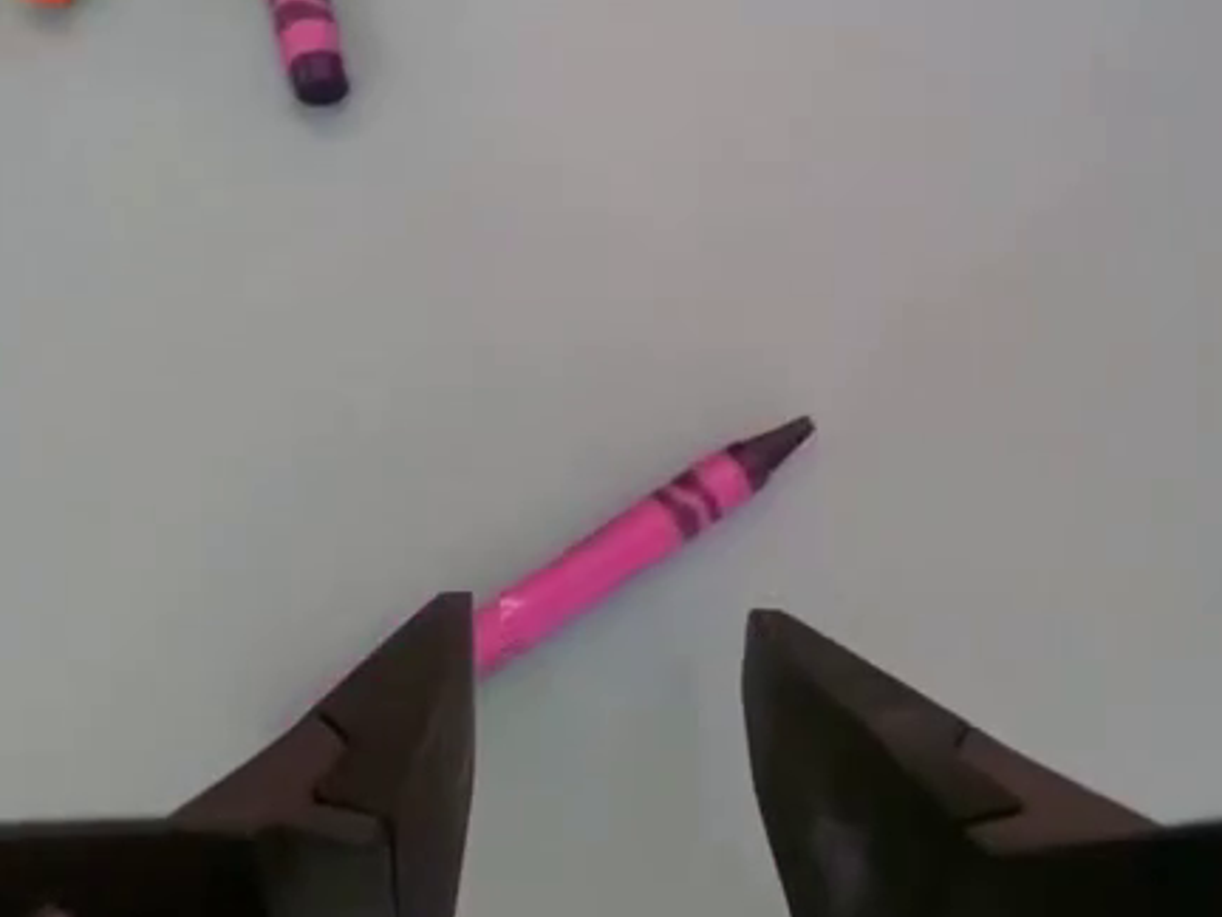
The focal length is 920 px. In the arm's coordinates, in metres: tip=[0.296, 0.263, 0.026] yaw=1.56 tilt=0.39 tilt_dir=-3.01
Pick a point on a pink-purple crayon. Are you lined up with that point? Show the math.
Pink-purple crayon: pixel (708, 491)
Where the gripper would land: (604, 624)
Gap right in the picture ~ 0.014 m
Gap up in the picture ~ 0.019 m
Picture right, in the arm's axes = (cos(yaw), sin(yaw)) = (cos(1.56), sin(1.56)) = (0.011, 1.000)
Picture up, in the arm's axes = (-sin(yaw), cos(yaw)) = (-1.000, 0.011)
Move = gap right * picture right + gap up * picture up = 0.014 * (0.011, 1.000) + 0.019 * (-1.000, 0.011) = (-0.019, 0.014) m
New position = tip + move = (0.296, 0.263) + (-0.019, 0.014) = (0.277, 0.277) m
Distance to move = sqrt((-0.019)**2 + 0.014**2) = 0.024 m
Lined up (within 0.02 m)? 0.024 >= 0.02, so no
